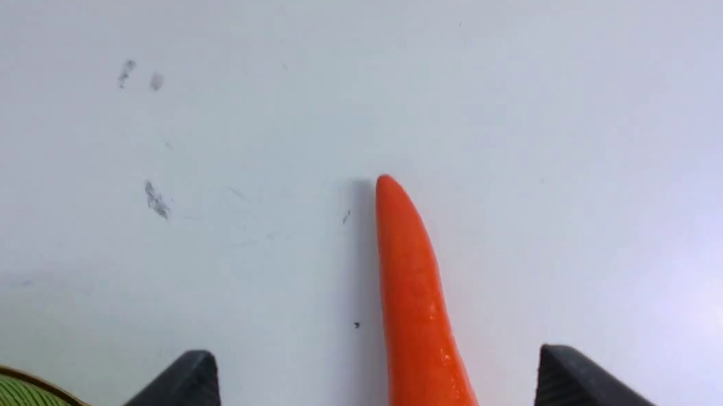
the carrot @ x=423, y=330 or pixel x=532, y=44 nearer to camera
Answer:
The carrot @ x=423, y=330
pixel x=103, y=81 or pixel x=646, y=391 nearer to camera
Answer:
Pixel x=646, y=391
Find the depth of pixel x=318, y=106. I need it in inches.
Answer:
11.6 inches
